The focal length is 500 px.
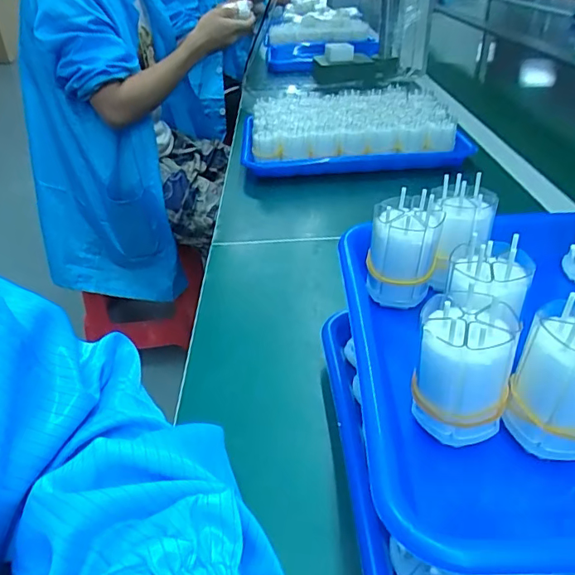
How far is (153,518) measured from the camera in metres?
0.210

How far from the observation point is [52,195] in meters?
1.245

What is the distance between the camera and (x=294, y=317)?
1.545ft

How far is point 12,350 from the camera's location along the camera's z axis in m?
0.222

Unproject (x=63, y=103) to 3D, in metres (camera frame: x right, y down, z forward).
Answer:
(-0.480, -0.395, 1.078)

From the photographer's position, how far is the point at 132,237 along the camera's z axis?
1.241m

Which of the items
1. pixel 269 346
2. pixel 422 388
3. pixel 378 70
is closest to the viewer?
pixel 422 388

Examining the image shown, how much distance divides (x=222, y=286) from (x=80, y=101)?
2.538 feet

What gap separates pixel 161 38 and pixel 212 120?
1.868 feet

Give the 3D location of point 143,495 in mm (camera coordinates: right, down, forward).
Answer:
(-62, 89, 216)

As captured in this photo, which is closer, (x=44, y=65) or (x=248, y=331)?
(x=248, y=331)

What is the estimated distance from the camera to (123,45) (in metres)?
1.031

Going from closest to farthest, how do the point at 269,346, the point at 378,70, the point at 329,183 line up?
the point at 269,346 < the point at 329,183 < the point at 378,70

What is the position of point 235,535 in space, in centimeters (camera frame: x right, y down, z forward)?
(-2.2, 10.5, 21.3)

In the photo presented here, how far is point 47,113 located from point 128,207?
0.265 m

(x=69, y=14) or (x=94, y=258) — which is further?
(x=94, y=258)

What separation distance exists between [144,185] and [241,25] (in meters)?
0.408

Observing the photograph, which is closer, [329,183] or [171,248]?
[329,183]

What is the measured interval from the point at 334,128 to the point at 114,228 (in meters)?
0.729

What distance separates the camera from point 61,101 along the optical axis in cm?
107.7

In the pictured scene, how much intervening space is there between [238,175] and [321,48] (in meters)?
0.974

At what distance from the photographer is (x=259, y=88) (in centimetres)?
125.7

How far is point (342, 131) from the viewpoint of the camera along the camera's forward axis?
0.696 m
